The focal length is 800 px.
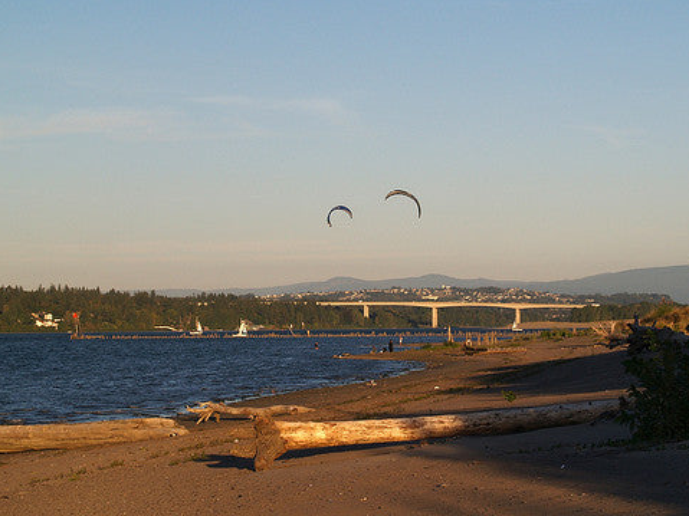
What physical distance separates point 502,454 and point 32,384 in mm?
52683

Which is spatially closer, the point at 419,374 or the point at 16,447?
the point at 16,447

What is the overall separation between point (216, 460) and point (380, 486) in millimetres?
6379

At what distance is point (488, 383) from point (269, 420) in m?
25.8

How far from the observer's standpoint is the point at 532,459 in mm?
12833

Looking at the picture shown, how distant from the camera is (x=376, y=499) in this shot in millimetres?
11284

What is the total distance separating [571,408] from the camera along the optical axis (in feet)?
57.6

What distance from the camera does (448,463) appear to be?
13274mm

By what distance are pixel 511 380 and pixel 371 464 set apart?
27.2 metres

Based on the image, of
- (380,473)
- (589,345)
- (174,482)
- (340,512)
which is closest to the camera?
(340,512)

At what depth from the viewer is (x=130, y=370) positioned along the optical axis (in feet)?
259

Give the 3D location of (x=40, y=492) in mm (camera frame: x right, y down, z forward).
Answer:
(-6170, 4773, 16436)

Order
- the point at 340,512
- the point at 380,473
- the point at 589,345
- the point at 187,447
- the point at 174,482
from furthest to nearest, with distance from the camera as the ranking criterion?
1. the point at 589,345
2. the point at 187,447
3. the point at 174,482
4. the point at 380,473
5. the point at 340,512

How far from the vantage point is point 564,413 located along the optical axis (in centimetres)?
1746

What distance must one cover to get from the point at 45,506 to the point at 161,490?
2.25m

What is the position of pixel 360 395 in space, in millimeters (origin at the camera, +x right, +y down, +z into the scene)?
(753, 6533, 37779)

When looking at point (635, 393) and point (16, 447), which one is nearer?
point (635, 393)

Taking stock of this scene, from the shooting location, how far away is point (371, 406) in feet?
101

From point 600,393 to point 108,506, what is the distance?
1564 centimetres

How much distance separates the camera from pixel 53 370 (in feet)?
262

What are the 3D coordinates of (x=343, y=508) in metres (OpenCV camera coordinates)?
(-0.02, 3.48, 11.12)

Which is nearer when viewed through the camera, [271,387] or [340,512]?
[340,512]

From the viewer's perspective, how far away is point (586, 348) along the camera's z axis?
6612cm
